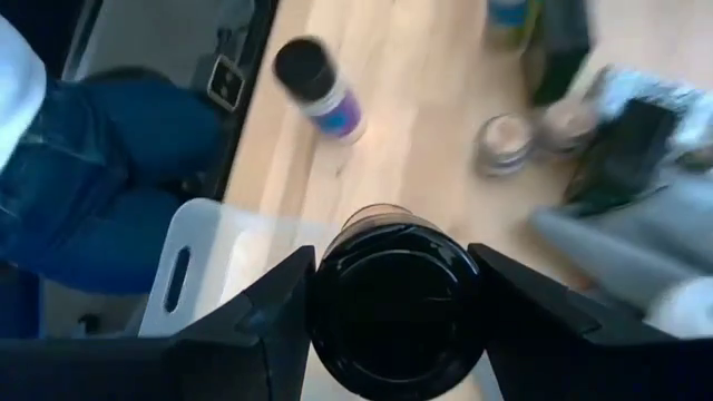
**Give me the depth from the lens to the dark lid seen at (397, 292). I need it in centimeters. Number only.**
8.4

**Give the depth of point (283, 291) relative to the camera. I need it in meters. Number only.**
0.073

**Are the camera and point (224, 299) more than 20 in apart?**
no

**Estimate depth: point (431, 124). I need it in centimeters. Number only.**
34.8

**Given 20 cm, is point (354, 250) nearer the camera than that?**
yes

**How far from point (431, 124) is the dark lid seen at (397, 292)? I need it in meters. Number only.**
0.287

